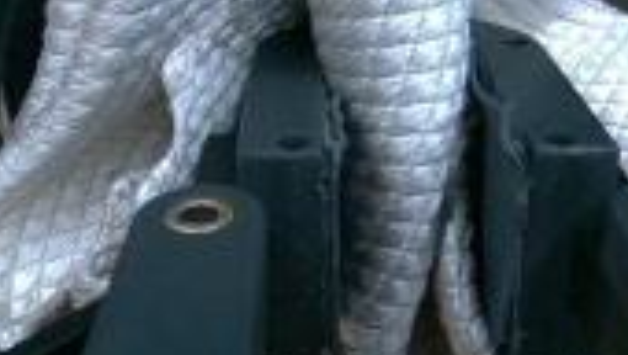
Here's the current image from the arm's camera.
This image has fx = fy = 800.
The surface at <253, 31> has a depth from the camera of 10.1 centimeters.
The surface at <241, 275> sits 6.6 centimeters from the camera.
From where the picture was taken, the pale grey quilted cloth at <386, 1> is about 8.6 centimeters away.
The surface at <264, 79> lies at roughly 9.2 centimeters from the camera.
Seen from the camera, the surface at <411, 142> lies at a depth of 8.8 centimeters.
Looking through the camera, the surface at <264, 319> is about 6.4 centimeters away.
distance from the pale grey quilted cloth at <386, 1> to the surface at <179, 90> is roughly 2.8 centimeters
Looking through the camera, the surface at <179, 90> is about 9.6 centimeters away.
